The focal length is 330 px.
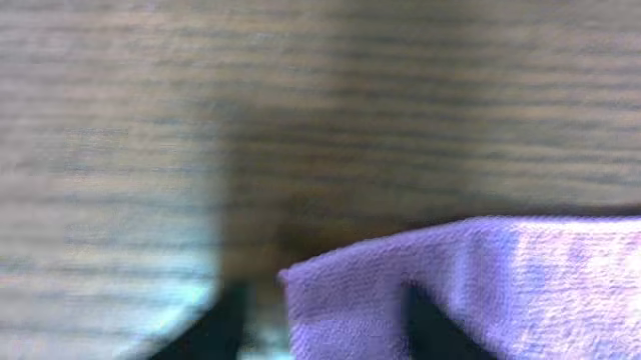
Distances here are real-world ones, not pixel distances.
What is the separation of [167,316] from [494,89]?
12.5 centimetres

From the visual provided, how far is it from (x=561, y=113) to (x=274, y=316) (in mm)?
112

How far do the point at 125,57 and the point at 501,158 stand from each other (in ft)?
0.394

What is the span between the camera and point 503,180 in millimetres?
103

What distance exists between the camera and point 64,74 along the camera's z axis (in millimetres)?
97

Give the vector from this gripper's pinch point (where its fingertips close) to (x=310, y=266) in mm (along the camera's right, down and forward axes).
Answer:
(-3, -7, 6)

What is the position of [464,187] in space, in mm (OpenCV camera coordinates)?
(45, 2, 103)

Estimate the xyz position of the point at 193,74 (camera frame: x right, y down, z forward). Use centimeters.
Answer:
(-3.9, -3.2, 9.8)

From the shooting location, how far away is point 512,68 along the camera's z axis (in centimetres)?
10.1

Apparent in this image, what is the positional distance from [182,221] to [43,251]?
0.144 ft

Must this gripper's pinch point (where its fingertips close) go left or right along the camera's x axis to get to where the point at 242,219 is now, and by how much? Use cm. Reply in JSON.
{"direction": "left", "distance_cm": 2.4}

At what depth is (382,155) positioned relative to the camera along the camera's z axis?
0.102 m

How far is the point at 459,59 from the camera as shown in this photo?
101 mm

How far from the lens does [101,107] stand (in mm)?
98

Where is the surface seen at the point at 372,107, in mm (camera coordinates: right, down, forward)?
(15, -23, 101)

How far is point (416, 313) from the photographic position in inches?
3.18

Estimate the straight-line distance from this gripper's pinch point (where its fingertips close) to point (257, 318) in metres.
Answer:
0.023

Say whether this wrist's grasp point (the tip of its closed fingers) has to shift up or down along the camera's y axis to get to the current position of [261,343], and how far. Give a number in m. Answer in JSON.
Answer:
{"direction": "down", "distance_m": 0.018}

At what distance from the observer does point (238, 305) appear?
0.279ft

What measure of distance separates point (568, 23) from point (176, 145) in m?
0.128

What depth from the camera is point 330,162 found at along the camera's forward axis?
0.101m

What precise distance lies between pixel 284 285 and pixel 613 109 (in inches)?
4.68
